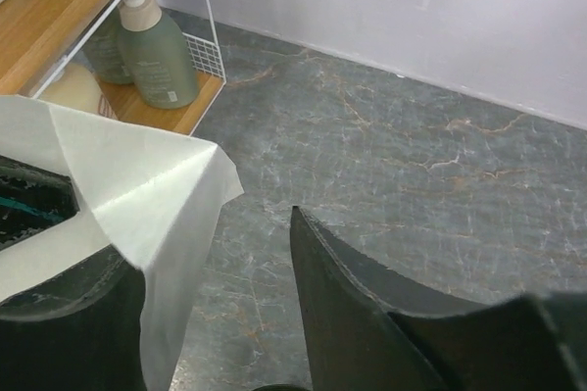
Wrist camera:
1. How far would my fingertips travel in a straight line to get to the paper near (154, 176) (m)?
0.033 metres.
